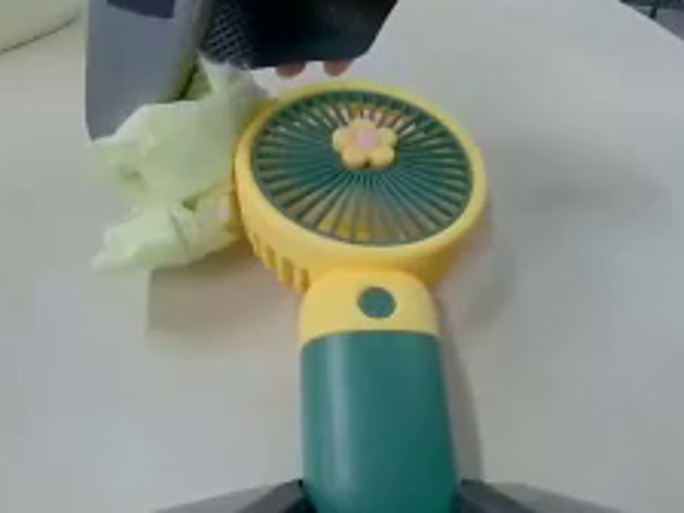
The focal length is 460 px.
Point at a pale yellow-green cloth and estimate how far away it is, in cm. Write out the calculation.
Position in the image: (169, 157)
Opposite edges: (178, 102), (182, 264)
Span in the image = sqrt((182 - 178)**2 + (264 - 102)**2) = 162 px
Actual span ~ 5.0 cm
Depth = focal length * actual span / span in the image = 460 * 5.0 / 162 = 14.2 cm
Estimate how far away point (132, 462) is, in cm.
12.1
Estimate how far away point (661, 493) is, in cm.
11.9
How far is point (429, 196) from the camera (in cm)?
14.2
